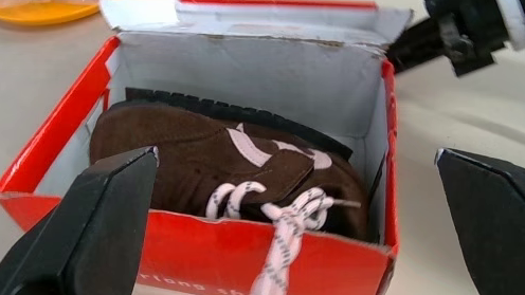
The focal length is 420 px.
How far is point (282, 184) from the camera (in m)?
0.21
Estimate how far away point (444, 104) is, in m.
0.33
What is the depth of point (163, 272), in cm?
22.4
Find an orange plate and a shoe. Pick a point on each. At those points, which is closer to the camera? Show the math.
Orange plate: pixel (54, 13), depth: about 44.8 cm
Shoe: pixel (218, 171), depth: about 22.2 cm
Compare the depths: 22.2 < 44.8
Closer to the camera: shoe
